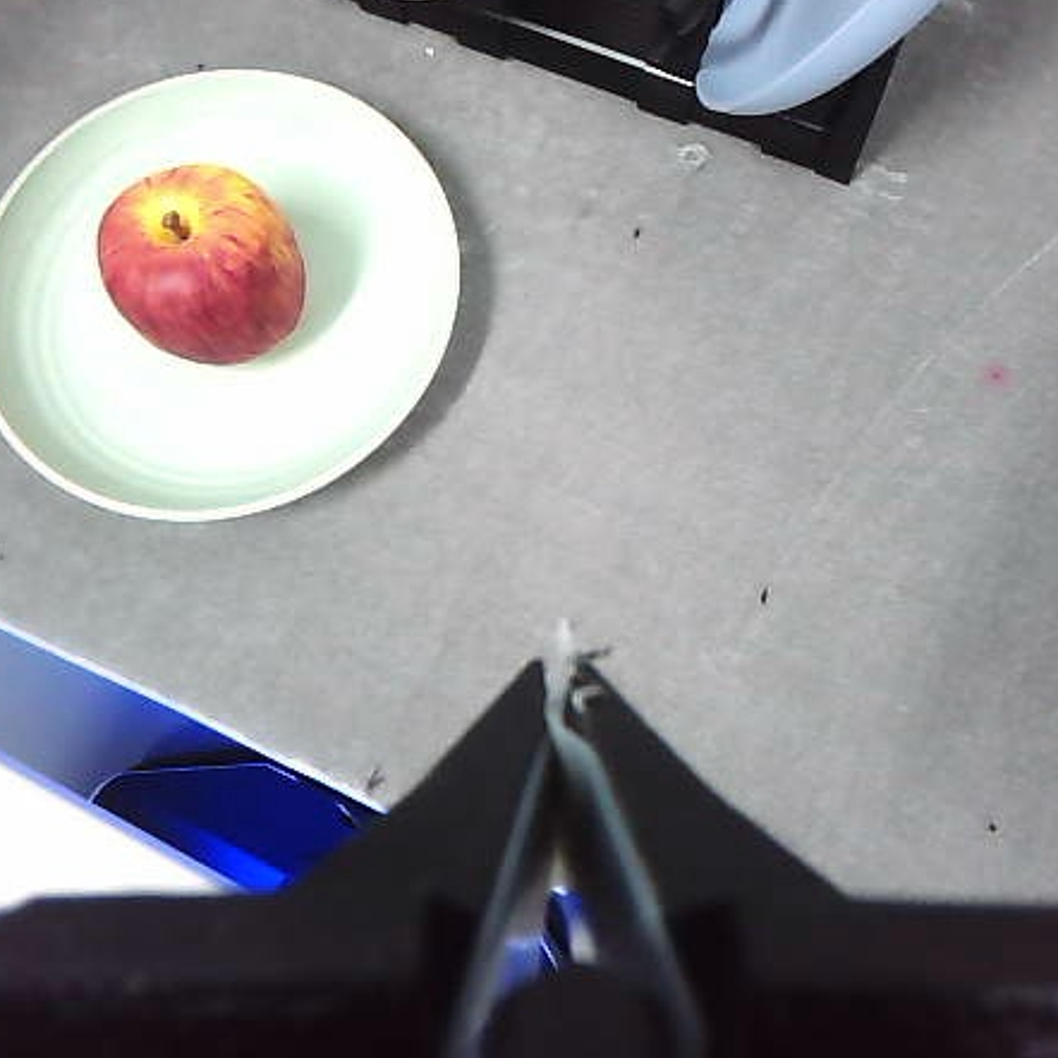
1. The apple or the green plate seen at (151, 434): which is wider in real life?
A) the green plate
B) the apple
A)
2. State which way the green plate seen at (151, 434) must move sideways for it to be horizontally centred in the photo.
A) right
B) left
A)
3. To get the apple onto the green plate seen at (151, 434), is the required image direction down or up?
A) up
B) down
B)
